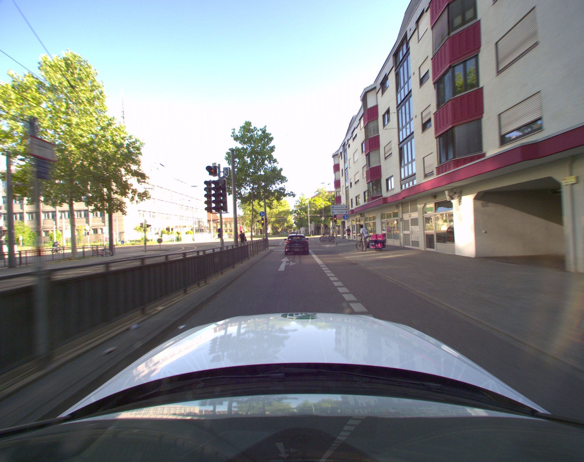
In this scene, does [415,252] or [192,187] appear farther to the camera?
[192,187]

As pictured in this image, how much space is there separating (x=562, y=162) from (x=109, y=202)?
26.8 meters

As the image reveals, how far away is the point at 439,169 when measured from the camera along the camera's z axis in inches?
432

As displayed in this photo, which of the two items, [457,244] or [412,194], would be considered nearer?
[457,244]

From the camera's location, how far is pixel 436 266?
8.36 m

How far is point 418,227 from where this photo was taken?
14.5 meters

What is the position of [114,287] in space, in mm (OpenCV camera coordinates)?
(-2639, 823, 3168)

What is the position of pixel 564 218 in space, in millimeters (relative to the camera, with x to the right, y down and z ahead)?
(8014, -339, 6524)

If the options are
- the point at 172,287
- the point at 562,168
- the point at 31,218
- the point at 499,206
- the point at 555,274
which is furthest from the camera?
the point at 499,206

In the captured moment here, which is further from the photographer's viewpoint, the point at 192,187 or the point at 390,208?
the point at 390,208

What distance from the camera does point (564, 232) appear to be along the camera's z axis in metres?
6.59

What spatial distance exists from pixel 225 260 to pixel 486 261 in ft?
33.1

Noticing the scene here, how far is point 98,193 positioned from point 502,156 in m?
24.2

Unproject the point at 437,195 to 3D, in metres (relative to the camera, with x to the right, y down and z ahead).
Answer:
(7.99, -1.88, 12.36)

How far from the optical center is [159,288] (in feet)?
13.8

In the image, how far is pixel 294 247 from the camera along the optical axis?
1437cm

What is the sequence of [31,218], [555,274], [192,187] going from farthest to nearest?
1. [192,187]
2. [555,274]
3. [31,218]

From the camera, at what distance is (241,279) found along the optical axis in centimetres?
732

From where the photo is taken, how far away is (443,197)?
11.9 m

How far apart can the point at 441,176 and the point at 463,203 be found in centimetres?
178

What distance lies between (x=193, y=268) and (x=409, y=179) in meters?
15.0

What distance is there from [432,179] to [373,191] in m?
11.8

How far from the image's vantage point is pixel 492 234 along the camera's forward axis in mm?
9939
